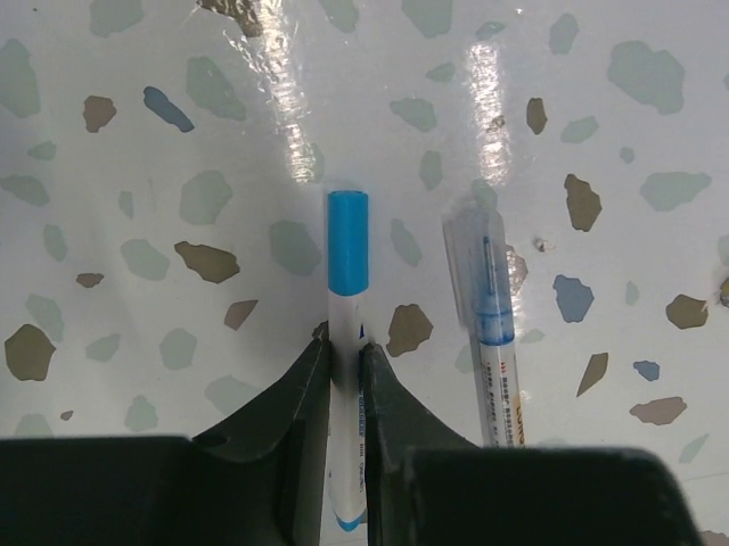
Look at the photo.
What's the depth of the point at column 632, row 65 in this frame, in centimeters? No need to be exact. 13 cm
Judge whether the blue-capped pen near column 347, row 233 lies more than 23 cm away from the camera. no
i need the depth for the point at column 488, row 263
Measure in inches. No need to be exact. 6 in
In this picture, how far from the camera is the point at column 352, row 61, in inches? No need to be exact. 5 in
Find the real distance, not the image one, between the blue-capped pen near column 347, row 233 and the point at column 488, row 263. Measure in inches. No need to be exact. 2 in
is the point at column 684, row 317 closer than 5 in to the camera no
